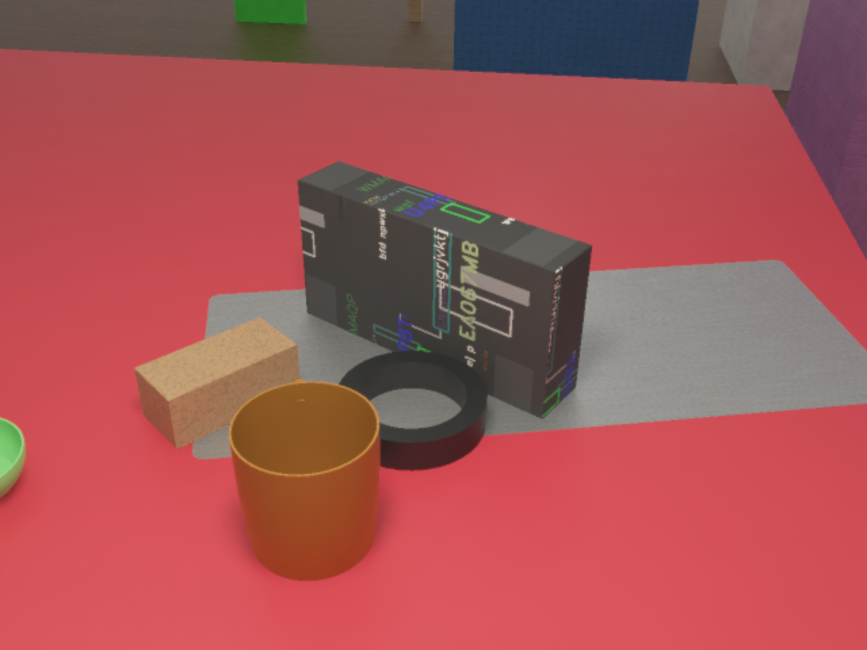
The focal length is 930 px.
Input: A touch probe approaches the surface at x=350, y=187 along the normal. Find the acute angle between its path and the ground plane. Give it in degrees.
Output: 90
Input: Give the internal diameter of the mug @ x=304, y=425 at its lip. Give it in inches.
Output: 3.2
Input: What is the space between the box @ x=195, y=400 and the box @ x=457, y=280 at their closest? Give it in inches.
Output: 2.8
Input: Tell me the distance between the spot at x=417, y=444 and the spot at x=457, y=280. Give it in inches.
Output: 4.8
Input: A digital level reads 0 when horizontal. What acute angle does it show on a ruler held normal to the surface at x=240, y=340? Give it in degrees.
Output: 90
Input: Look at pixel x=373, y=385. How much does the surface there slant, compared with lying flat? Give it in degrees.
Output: 90
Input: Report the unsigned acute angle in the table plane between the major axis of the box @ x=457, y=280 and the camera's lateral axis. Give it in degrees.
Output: 37
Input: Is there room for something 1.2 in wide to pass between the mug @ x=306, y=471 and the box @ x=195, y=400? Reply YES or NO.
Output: YES
